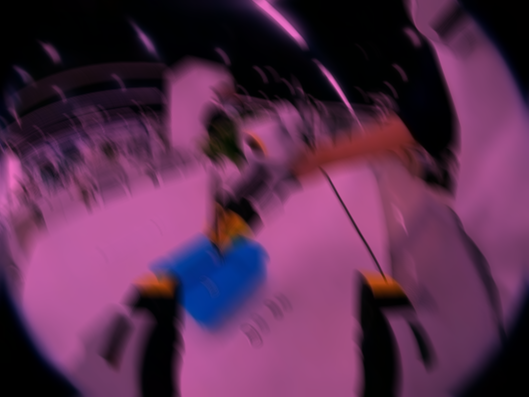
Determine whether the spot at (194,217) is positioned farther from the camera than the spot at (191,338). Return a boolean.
True

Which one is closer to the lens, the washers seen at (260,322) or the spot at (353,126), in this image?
The washers seen at (260,322).

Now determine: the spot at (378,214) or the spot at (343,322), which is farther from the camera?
The spot at (378,214).

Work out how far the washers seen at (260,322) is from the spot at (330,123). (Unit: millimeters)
6019 mm.

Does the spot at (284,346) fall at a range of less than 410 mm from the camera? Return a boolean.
True

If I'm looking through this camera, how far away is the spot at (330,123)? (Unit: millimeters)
5173 mm.

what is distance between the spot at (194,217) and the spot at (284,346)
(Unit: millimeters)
451 mm.

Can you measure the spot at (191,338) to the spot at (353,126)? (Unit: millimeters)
6080 mm.

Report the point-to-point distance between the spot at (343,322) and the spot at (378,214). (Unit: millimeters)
426 mm.

